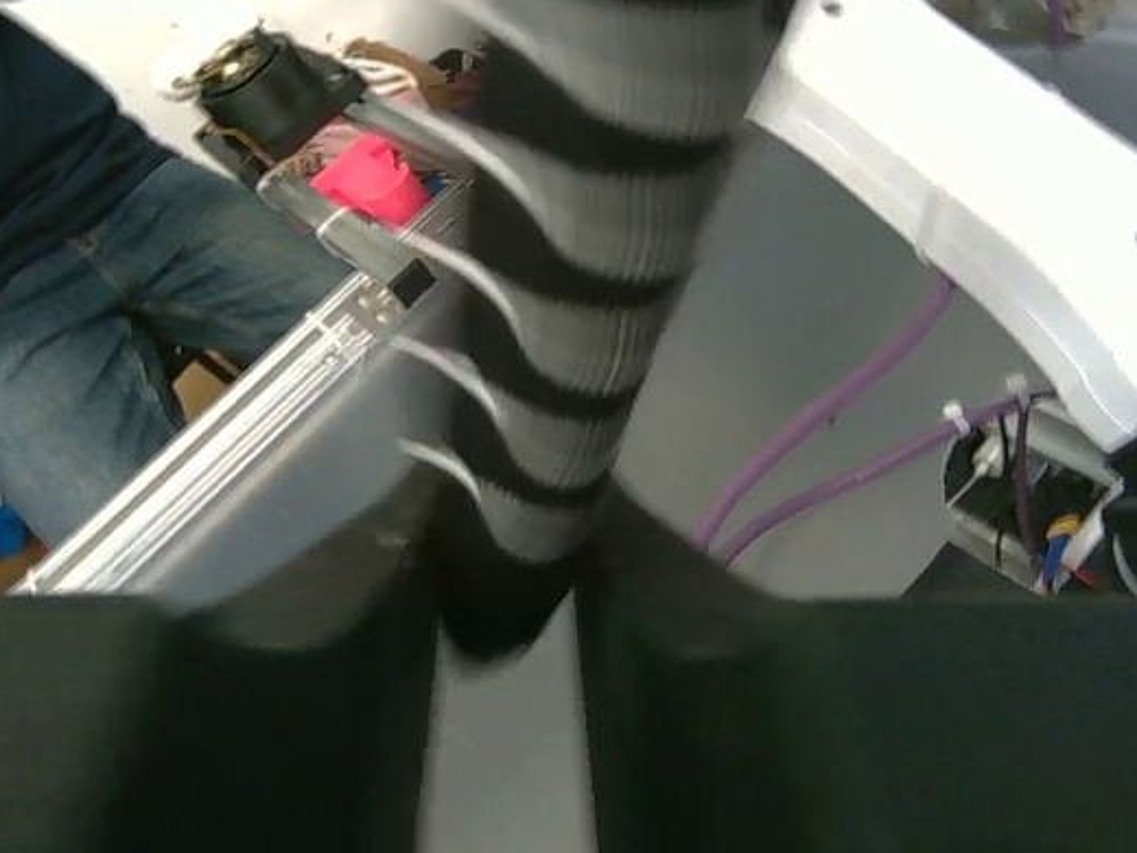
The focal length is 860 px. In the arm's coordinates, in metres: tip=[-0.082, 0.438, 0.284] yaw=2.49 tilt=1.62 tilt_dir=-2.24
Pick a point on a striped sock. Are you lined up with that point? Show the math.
Striped sock: pixel (626, 176)
Going straight down, the gripper lands at: (794, 821)
Gap right in the picture ≈ 0.042 m (measured in the arm's xy plane; from this camera angle, the point appears left of the landing spot)
Gap up in the picture ≈ -0.031 m (measured in the arm's xy plane; from this camera angle, the point appears above the landing spot)
Picture right, in the arm's axes = (cos(yaw), sin(yaw)) = (cos(2.49), sin(2.49)) = (-0.795, 0.606)
Picture up, in the arm's axes = (-sin(yaw), cos(yaw)) = (-0.606, -0.795)
Move = gap right × picture right + gap up × picture up = 0.042 × (-0.795, 0.606) + (-0.031) × (-0.606, -0.795) = (-0.015, 0.050) m
New position = tip + move = (-0.082, 0.438) + (-0.015, 0.050) = (-0.097, 0.488) m
Distance to move = √((-0.015)² + 0.050²) = 0.052 m
Lined up (within 0.02 m)? 0.052 ≥ 0.02, so no
